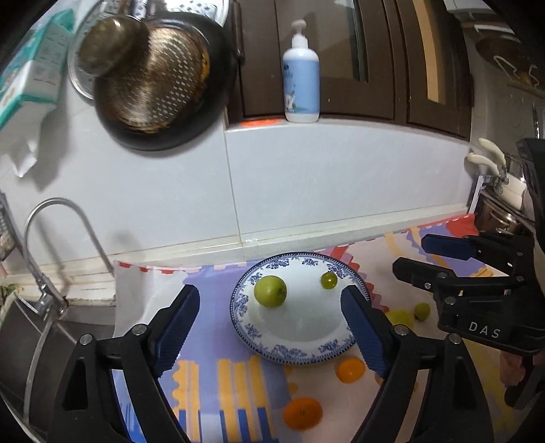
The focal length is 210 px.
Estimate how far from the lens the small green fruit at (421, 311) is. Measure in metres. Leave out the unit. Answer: 0.242
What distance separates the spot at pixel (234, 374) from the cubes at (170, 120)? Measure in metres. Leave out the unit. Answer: No cubes visible
